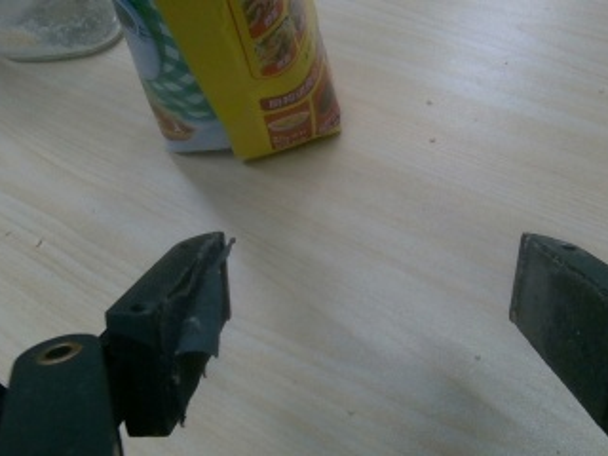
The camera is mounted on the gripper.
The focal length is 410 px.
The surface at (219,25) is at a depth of one hundred twelve millimetres.
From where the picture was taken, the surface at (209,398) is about one hundred thirty-seven millimetres away.
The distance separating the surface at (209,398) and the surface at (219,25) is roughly one hundred thirteen millimetres.
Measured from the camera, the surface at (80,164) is one hundred ninety-five millimetres away.
